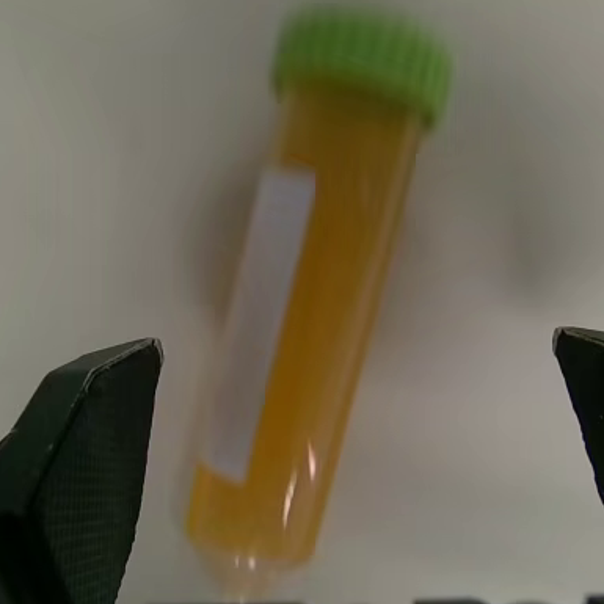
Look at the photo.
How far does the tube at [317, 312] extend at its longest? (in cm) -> about 10.9 cm
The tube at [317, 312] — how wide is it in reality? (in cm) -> about 2.7 cm
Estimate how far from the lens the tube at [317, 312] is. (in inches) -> about 4.6 in
